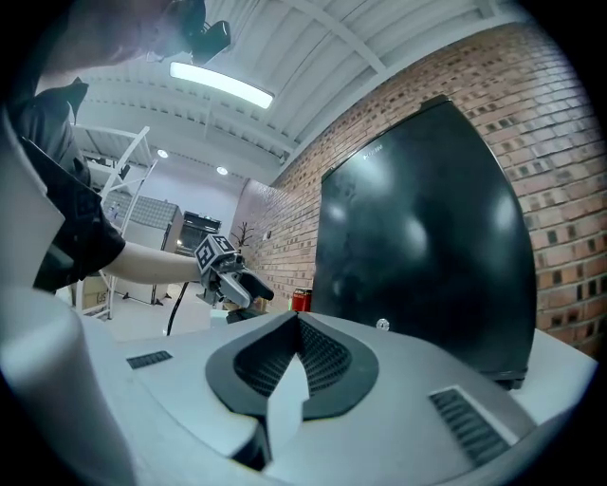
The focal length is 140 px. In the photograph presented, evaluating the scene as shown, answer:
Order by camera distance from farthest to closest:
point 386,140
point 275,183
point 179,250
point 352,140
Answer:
point 179,250 > point 275,183 > point 352,140 > point 386,140

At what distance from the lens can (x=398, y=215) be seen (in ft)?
0.658

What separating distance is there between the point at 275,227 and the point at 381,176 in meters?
1.538

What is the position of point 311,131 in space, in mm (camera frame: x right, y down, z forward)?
(144, -1604, 1781)

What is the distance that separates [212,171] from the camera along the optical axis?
539.1 centimetres

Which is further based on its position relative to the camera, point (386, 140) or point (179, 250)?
point (179, 250)

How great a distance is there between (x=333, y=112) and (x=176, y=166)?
22.127 feet

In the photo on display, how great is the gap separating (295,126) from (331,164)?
1.275 meters

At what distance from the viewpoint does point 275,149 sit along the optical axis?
215.3 centimetres

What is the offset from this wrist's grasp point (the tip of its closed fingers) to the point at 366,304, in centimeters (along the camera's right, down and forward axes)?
(11.4, 5.1, 10.8)

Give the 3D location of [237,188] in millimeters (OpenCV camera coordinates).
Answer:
(-2909, -2419, 5969)

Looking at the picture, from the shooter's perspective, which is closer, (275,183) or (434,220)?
(434,220)

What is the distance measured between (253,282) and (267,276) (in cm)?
128.0

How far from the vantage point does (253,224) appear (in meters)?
2.685

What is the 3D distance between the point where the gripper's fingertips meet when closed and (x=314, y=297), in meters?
0.245

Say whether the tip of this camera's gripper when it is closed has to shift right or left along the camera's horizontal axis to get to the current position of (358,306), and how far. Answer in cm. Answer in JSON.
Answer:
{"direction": "right", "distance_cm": 10.5}

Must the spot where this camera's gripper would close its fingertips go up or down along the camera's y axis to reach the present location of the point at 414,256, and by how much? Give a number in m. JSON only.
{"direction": "up", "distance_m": 0.032}

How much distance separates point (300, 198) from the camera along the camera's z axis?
137.3 cm

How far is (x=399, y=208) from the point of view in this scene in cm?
20.1

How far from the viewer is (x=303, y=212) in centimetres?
125.0

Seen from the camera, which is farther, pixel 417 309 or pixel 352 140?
pixel 352 140

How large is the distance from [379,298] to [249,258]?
92.55 inches

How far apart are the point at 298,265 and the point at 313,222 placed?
35.4 centimetres

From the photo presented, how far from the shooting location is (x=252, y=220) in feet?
9.323

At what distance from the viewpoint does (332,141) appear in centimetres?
115.4

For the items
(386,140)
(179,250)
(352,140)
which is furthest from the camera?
(179,250)

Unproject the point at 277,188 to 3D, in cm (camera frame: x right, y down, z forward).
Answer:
(-36.5, -80.2, 206.4)
